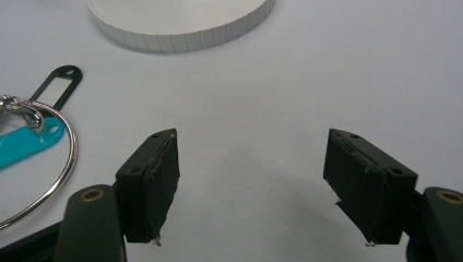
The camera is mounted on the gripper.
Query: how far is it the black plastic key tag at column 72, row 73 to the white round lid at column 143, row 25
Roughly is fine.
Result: 6 cm.
